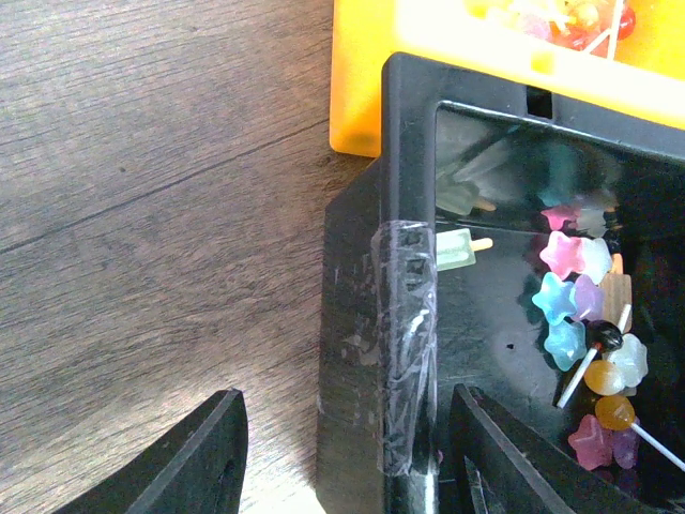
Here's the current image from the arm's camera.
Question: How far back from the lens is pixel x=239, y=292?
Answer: 14.1 centimeters

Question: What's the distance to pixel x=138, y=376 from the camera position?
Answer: 12.8 centimeters

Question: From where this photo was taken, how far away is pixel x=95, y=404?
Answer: 12.3 centimeters

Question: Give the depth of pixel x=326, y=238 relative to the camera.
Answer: 13.9 centimeters

